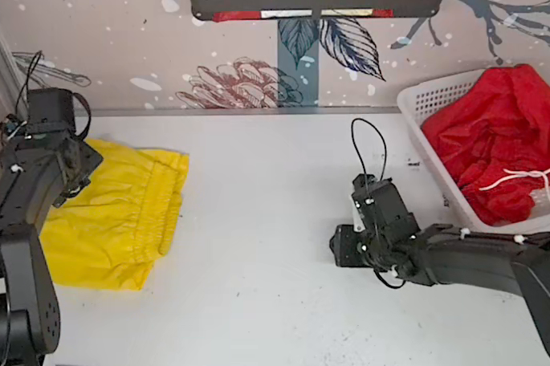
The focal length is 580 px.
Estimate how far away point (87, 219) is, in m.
1.006
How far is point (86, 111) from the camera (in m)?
0.847
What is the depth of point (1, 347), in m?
0.525
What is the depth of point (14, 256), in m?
0.527
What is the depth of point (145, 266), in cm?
99.4
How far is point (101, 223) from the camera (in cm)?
102.1
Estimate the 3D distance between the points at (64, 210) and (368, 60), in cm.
66.9
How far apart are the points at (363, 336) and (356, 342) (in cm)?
1.4
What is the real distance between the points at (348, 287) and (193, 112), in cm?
53.8
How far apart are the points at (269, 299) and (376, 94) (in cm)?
54.3
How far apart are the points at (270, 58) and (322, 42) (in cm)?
11.2
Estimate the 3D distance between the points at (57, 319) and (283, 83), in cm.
79.0
